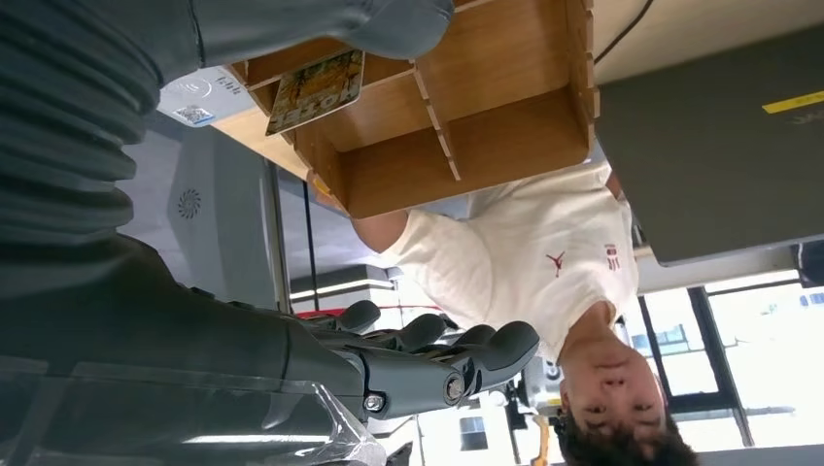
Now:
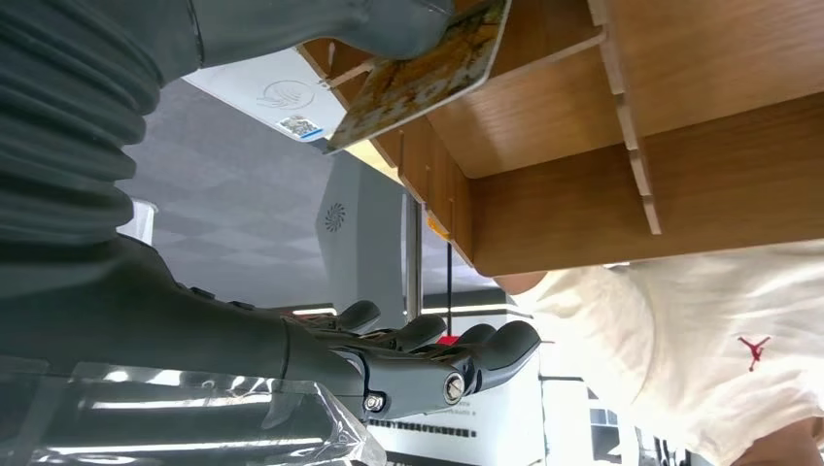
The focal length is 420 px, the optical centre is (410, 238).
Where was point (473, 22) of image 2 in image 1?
[345, 59]
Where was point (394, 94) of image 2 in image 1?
[305, 101]
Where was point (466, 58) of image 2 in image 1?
[346, 83]
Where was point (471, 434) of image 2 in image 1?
hidden
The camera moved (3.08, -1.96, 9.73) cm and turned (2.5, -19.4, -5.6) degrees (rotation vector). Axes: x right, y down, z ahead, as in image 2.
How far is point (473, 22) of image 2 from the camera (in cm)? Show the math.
Match in image 1: (345, 59)
Lens distortion: small
Corrected for the turn = (345, 59) rotated by (-2.5, 19.4, 5.6) degrees = (505, 80)
Shift in y = 80 − 22 = 58 px
Pixels from centre = 80 − 238 = -158 px
Depth = (focal length × move down − pixels from centre × move ahead) / shift = (420 × (-1.96) − (-158) × 9.73) / 58 = (-823.2 − (-1537.34)) / 58 = 714.14 / 58 = 12.3 cm
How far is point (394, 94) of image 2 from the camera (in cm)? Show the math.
Match in image 1: (305, 101)
Lens distortion: small
Corrected for the turn = (305, 101) rotated by (-2.5, 19.4, 5.6) degrees = (462, 121)
Shift in x = 462 − 394 = 68 px
Pixels from centre = 462 − 410 = 52 px
Depth = (focal length × move right − pixels from centre × move ahead) / shift = (420 × 3.08 − 52 × 9.73) / 68 = (1293.6 − 505.96) / 68 = 787.64 / 68 = 11.6 cm
